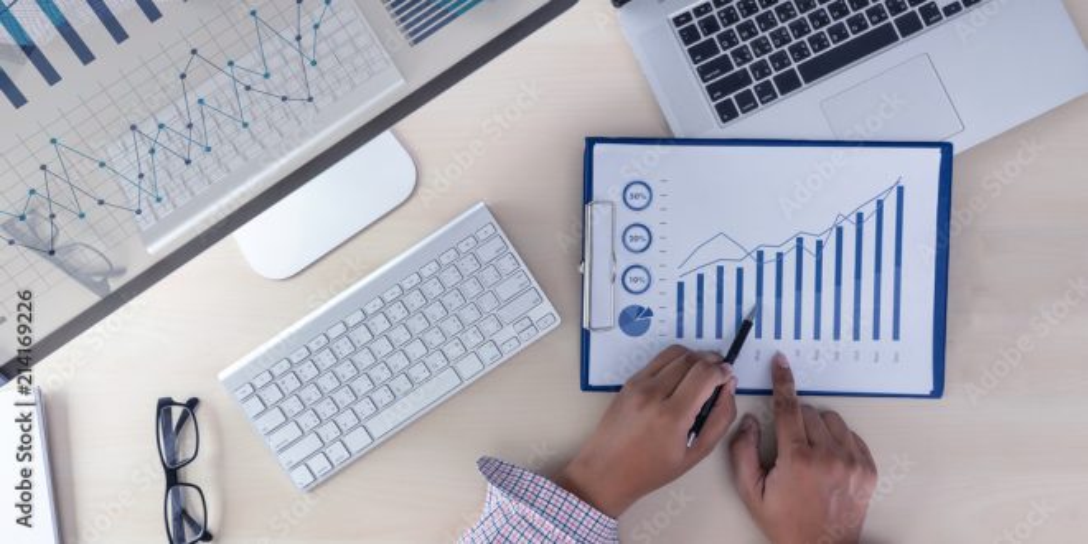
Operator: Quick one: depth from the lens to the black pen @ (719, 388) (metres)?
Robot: 0.910 metres.
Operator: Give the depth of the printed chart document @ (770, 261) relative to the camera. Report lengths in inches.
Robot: 35.9 inches.
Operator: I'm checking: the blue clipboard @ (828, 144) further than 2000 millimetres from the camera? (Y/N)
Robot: N.
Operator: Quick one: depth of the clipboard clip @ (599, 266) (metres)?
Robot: 0.912 metres.
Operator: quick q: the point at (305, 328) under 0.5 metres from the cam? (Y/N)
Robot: N.
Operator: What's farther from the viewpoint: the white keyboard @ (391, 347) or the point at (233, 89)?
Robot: The white keyboard @ (391, 347).
